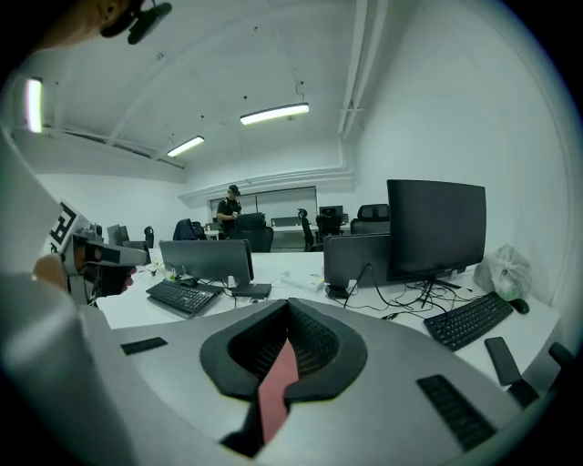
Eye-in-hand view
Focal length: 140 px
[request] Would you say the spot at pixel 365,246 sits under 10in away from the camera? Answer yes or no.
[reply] No
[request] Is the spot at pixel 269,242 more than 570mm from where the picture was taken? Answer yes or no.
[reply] Yes
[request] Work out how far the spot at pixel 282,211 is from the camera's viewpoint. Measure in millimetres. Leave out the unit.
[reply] 3828
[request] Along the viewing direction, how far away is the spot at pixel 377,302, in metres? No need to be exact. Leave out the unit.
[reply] 0.45
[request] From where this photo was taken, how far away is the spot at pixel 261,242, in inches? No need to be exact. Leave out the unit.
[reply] 54
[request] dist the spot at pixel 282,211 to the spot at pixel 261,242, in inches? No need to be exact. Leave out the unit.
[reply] 100
